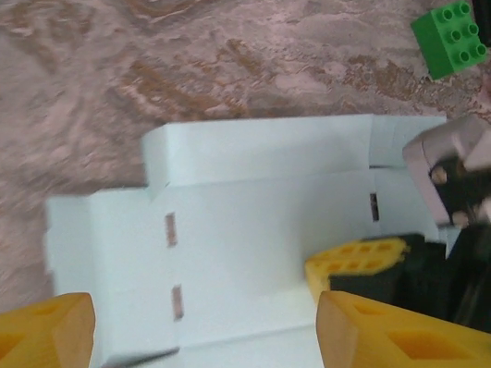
lateral and vertical fingertip move to the green brick at pixel <451, 38> (centimeters):
right 17.5; up 5.1
end effector advance needed to reach the green brick at pixel <451, 38> (centimeters):
20.6
distance, fingertips to the small slits at pixel <171, 229> (centimeters):
13.7
